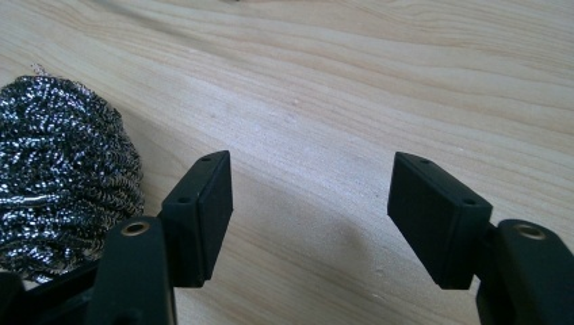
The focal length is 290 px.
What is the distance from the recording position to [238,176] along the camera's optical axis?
130 millimetres

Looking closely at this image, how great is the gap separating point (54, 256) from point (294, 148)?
0.310 ft

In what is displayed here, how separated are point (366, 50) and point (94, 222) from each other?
0.491 ft

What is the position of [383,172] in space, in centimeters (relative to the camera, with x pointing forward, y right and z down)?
(13.3, 4.4, 0.4)

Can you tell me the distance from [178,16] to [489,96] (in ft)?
0.577

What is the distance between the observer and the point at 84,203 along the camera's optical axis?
0.089 meters

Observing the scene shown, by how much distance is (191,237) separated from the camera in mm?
70

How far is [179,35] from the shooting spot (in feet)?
0.531

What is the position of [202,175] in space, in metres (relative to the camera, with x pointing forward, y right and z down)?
(0.084, -0.024, 0.003)

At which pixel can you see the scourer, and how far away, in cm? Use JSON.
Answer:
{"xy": [61, 168], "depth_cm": 8.6}

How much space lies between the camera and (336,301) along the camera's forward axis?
112mm

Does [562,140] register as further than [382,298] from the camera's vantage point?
Yes

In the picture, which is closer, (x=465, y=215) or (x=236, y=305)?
(x=465, y=215)

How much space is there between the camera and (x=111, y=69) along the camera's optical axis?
0.151 meters

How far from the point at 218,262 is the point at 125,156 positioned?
0.173 feet

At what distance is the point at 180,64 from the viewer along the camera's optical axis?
15.4 cm

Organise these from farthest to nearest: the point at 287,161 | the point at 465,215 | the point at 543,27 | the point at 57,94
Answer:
the point at 543,27 → the point at 287,161 → the point at 57,94 → the point at 465,215

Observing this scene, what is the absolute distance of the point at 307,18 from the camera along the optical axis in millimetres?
170
